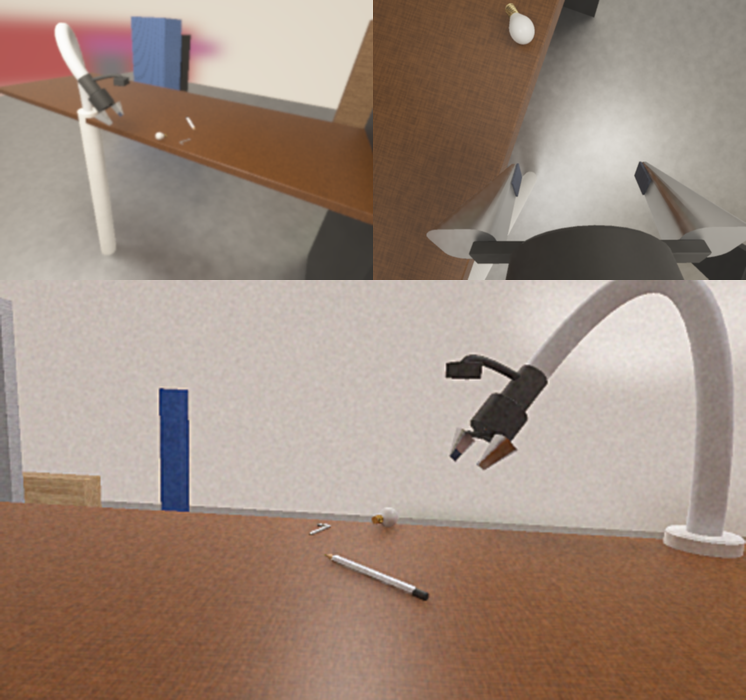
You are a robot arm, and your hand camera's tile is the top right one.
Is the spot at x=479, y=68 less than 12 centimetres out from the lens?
no
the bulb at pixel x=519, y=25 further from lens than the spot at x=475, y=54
no
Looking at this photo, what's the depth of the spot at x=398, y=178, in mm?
206 millimetres
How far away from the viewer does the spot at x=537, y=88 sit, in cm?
113.9 centimetres
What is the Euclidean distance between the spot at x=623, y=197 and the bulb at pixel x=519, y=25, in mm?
1191 millimetres
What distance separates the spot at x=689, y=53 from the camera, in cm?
113.5 centimetres
